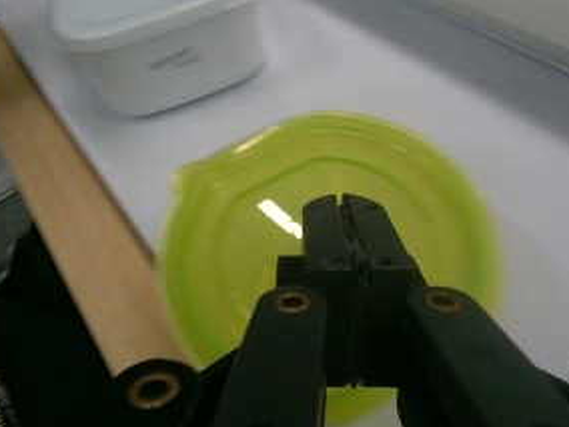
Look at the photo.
**Question:** Which object, the white container seen at (x=153, y=27) or the point at (x=355, y=175), has more distance to the camera?
A: the point at (x=355, y=175)
B: the white container seen at (x=153, y=27)
**Answer:** B

**Question:** Is the point at (x=513, y=257) more than 4 inches from where the picture was taken?
A: Yes
B: No
**Answer:** A

**Question:** Judging from the image, how far is the point at (x=465, y=95) from the white container seen at (x=153, y=27)?
A: 6.9 inches
B: 3.5 inches
C: 13.6 inches
**Answer:** A

**Question:** what is distance of the point at (x=111, y=199) to the camera
A: 17.2 inches
B: 6.5 inches
C: 28.0 inches
D: 10.6 inches
**Answer:** D

**Question:** How far does the point at (x=73, y=237) lie from the point of view of this shot?
A: 10.2 inches
B: 6.9 inches
**Answer:** A

**Question:** What's the as-the-crow-flies distance from the point at (x=513, y=257) to the point at (x=111, y=199)?
A: 8.8 inches
B: 4.1 inches
**Answer:** A

**Question:** Please estimate how far the point at (x=161, y=75) lies from the point at (x=67, y=171).
A: 13.4 inches
B: 8.8 inches
C: 5.8 inches
D: 3.8 inches
**Answer:** D

